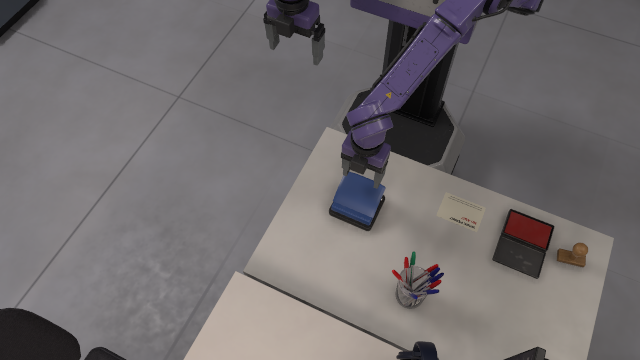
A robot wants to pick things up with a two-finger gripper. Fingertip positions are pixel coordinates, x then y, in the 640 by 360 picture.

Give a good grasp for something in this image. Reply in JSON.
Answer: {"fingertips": [[565, 245], [589, 258]]}

